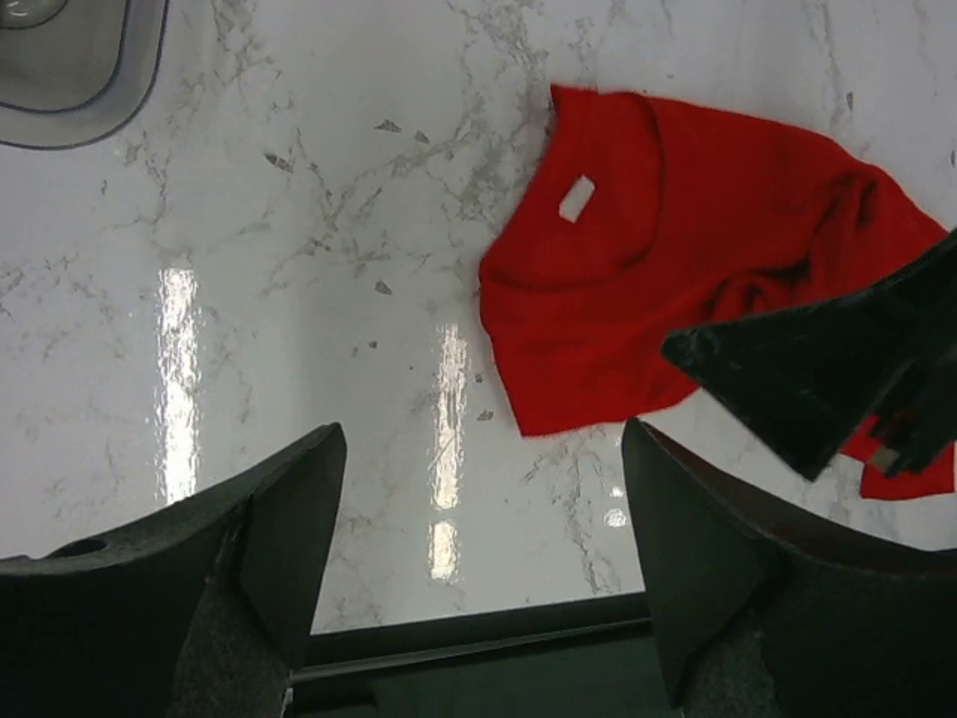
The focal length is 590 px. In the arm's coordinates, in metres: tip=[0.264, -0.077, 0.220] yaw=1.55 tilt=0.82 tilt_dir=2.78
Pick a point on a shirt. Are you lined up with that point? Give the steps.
Shirt: pixel (673, 284)
Going straight down, the gripper lands at: (363, 355)
Gap right in the image ~ 0.206 m
Gap up in the image ~ 0.041 m
Image right, in the arm's axes = (cos(yaw), sin(yaw)) = (cos(1.55), sin(1.55)) = (0.021, 1.000)
Image up, in the arm's axes = (-sin(yaw), cos(yaw)) = (-1.000, 0.021)
Move = gap right * image right + gap up * image up = 0.206 * (0.021, 1.000) + 0.041 * (-1.000, 0.021) = (-0.037, 0.207) m
Goal = tip + move = (0.264, -0.077) + (-0.037, 0.207) = (0.227, 0.130) m
Distance to move = sqrt((-0.037)**2 + 0.207**2) = 0.210 m
Lined up (within 0.02 m)? 0.210 >= 0.02, so no
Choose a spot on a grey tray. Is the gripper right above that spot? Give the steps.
Grey tray: pixel (90, 75)
Going straight down, the gripper lands at: (363, 355)
Gap right in the image ~ -0.129 m
Gap up in the image ~ 0.141 m
Image right, in the arm's axes = (cos(yaw), sin(yaw)) = (cos(1.55), sin(1.55)) = (0.021, 1.000)
Image up, in the arm's axes = (-sin(yaw), cos(yaw)) = (-1.000, 0.021)
Move = gap right * image right + gap up * image up = -0.129 * (0.021, 1.000) + 0.141 * (-1.000, 0.021) = (-0.144, -0.126) m
Goal = tip + move = (0.264, -0.077) + (-0.144, -0.126) = (0.120, -0.203) m
Distance to move = sqrt((-0.144)**2 + (-0.126)**2) = 0.191 m
Lined up (within 0.02 m)? 0.191 >= 0.02, so no
